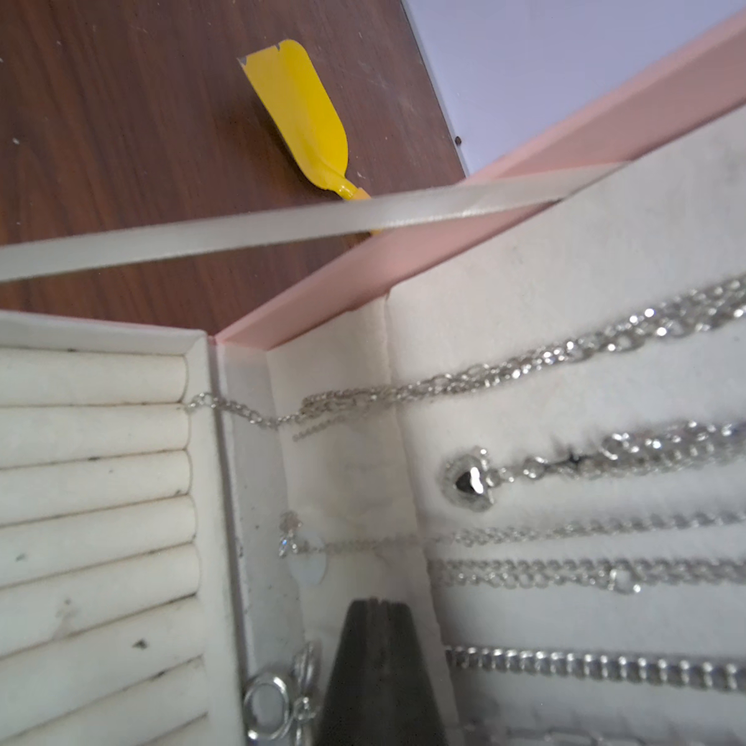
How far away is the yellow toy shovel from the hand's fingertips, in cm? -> 30.5 cm
